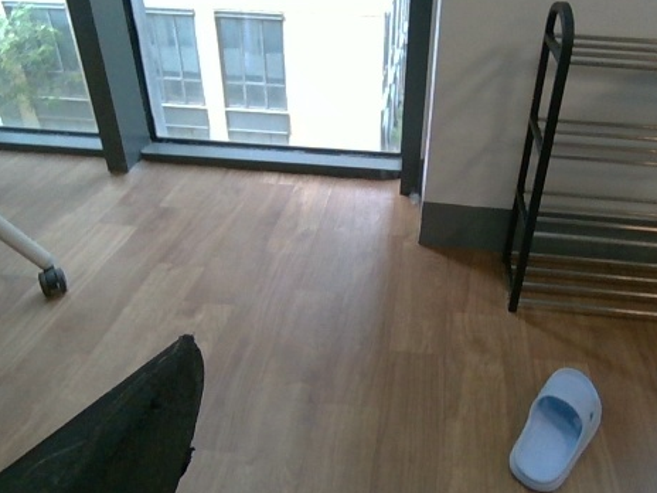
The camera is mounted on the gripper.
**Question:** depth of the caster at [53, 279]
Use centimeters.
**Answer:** approximately 109.1 cm

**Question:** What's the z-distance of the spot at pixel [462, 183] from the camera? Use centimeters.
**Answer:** approximately 107.8 cm

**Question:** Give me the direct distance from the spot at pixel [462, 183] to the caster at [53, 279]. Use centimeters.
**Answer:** approximately 79.1 cm

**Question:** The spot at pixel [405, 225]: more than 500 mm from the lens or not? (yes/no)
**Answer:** yes

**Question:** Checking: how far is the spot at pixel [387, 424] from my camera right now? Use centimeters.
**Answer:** approximately 77.4 cm

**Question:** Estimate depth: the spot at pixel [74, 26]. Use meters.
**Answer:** approximately 1.381 m

